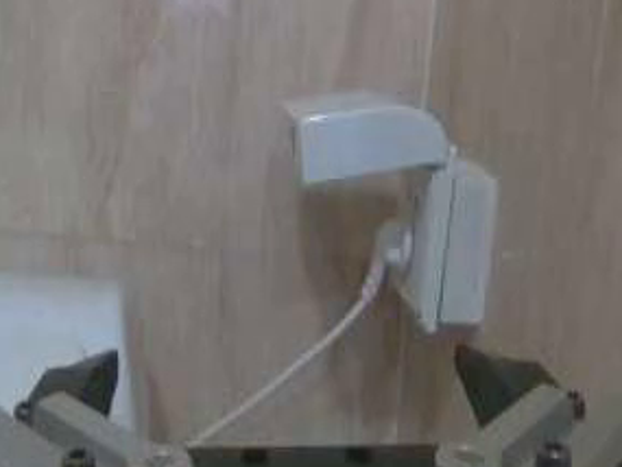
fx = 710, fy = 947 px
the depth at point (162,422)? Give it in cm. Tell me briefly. Point (162,422) sits 62.8 cm from the camera.
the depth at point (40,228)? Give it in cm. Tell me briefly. Point (40,228) sits 57.9 cm from the camera.
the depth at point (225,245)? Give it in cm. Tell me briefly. Point (225,245) sits 60.1 cm from the camera.
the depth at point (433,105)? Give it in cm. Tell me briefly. Point (433,105) sits 62.5 cm from the camera.
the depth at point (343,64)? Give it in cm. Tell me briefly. Point (343,64) sits 61.0 cm from the camera.
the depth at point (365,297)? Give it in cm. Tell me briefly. Point (365,297) sits 58.0 cm from the camera.
